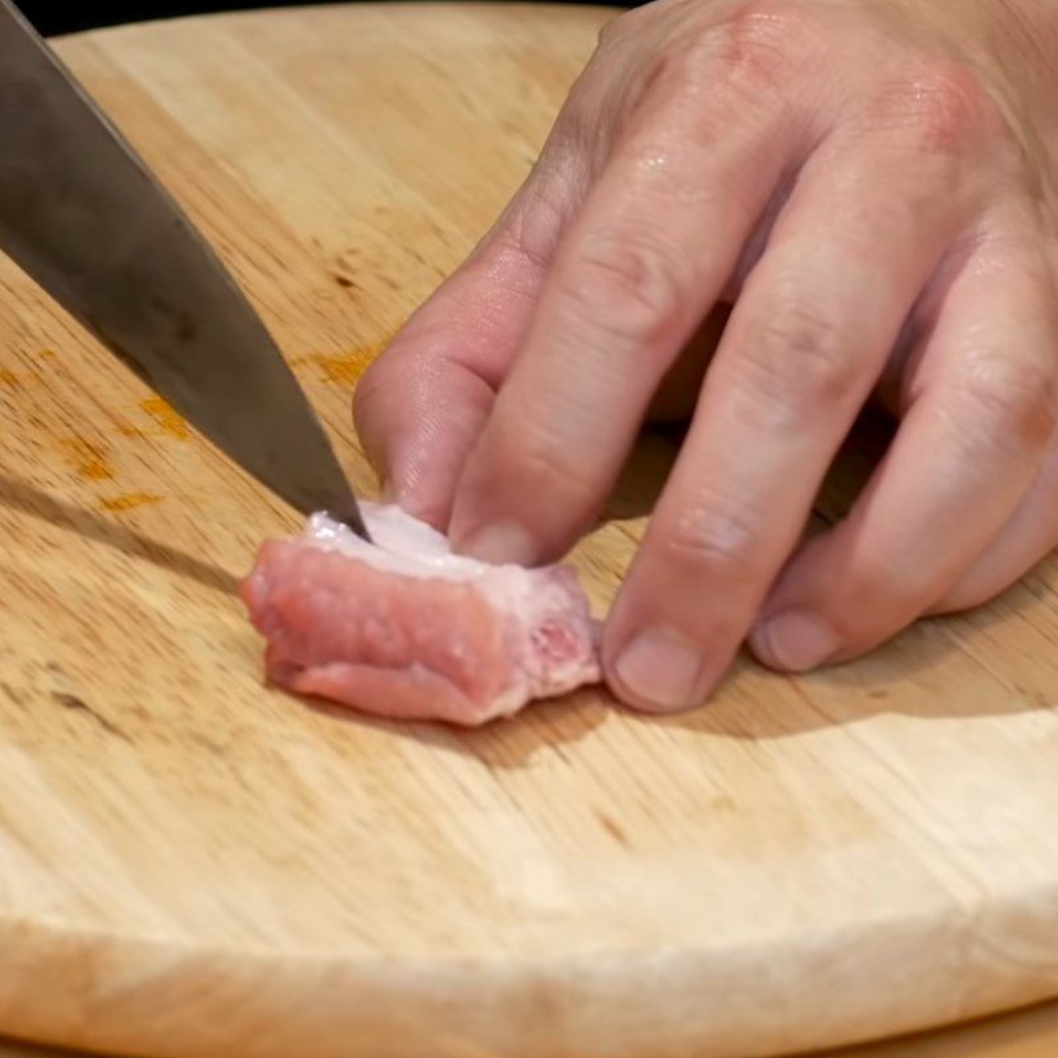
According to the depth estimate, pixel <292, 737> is 44.1 centimetres from the camera.
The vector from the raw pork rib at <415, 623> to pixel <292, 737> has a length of 2.2 centimetres.
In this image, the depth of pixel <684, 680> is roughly 45.0 centimetres.
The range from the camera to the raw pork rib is 44.3 centimetres.
